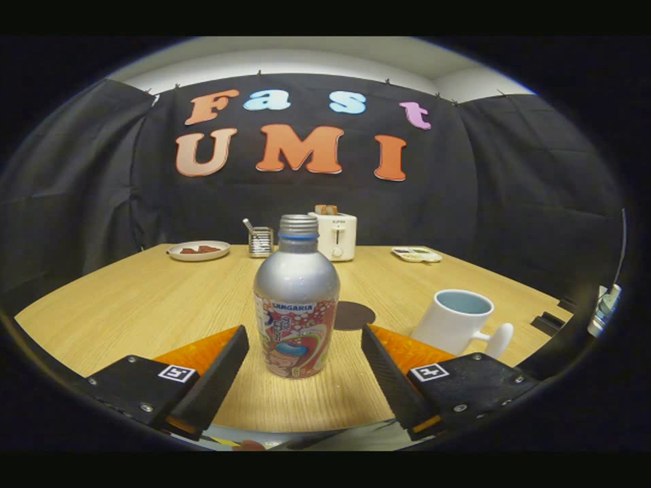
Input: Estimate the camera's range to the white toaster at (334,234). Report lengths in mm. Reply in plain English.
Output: The white toaster at (334,234) is at a depth of 628 mm.
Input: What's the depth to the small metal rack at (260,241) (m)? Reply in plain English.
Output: Looking through the camera, the small metal rack at (260,241) is about 0.632 m away.
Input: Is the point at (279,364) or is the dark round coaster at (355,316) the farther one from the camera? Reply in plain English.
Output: Of the point at (279,364) and the dark round coaster at (355,316), the more distant from the viewpoint is the dark round coaster at (355,316).
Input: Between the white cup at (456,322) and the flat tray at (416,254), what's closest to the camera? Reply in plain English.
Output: Depth-wise, of the white cup at (456,322) and the flat tray at (416,254), the nearer is the white cup.
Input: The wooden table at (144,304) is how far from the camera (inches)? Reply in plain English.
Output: The wooden table at (144,304) has a depth from the camera of 10.7 in.
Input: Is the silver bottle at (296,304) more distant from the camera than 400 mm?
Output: No
